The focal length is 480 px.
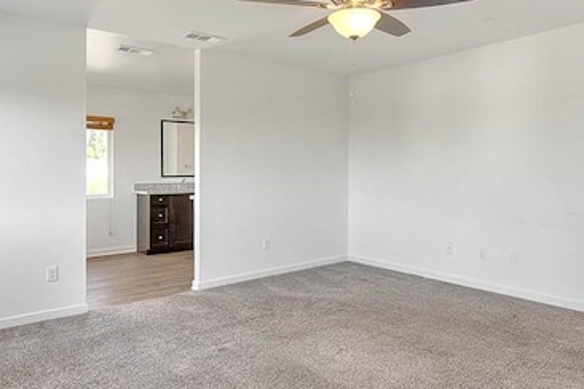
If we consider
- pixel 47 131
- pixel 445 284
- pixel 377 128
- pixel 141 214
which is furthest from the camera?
pixel 141 214

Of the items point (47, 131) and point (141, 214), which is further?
point (141, 214)

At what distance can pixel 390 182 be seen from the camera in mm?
5769

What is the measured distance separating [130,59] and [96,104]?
1.97 meters

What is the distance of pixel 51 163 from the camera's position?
412 centimetres

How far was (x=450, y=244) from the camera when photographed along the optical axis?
5.08 meters

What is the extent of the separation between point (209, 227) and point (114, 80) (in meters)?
3.09

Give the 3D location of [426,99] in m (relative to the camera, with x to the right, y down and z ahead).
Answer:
(1.54, -1.08, 5.28)

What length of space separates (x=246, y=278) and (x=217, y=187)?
3.48ft

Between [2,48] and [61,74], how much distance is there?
1.39 feet

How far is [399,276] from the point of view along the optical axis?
5.38 m

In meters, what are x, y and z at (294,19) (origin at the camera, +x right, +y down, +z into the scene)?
(0.03, -1.43, 3.92)

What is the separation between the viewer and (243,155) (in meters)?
5.35

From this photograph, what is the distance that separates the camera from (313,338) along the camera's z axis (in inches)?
137

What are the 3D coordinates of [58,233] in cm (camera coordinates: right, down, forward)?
(-193, 33, 417)

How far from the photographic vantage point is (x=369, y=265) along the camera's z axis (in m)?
5.99

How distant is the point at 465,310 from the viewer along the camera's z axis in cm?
408

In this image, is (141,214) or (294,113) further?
(141,214)

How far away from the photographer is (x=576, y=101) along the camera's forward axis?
3962mm

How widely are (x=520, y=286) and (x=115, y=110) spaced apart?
6.14 metres

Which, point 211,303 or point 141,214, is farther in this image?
point 141,214

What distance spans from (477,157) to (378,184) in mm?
1431

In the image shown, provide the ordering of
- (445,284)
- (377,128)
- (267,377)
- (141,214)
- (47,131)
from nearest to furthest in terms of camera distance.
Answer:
(267,377)
(47,131)
(445,284)
(377,128)
(141,214)
